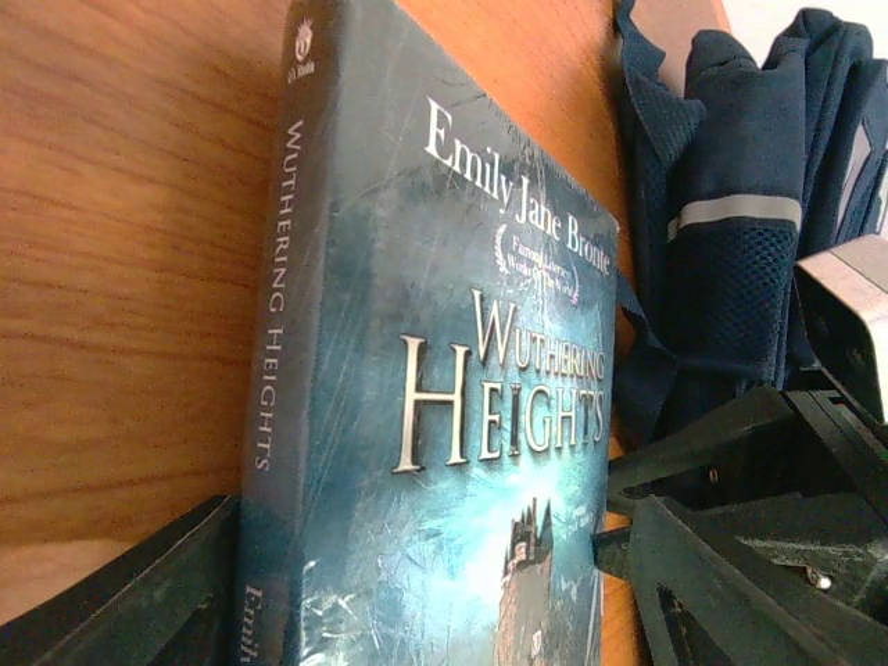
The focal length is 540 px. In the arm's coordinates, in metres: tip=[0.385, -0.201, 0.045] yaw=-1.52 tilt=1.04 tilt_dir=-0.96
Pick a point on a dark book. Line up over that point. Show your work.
Dark book: at (426, 454)
Spot straight below the gripper: (426, 527)
Gap right in the image ≈ 0.000 m
Gap up in the image ≈ 0.013 m
Image right, in the arm's axes = (cos(yaw), sin(yaw)) = (cos(-1.52), sin(-1.52)) = (0.051, -0.999)
Image up, in the arm's axes = (-sin(yaw), cos(yaw)) = (0.999, 0.051)
Move = gap right * image right + gap up * image up = 0.000 * (0.051, -0.999) + 0.013 * (0.999, 0.051) = (0.013, 0.001) m
Goal = tip + move = (0.385, -0.201) + (0.013, 0.001) = (0.398, -0.200) m
Distance to move = sqrt(0.013^2 + 0.001^2) = 0.013 m
Already lined up (within 0.02 m)? 0.013 < 0.02, so yes
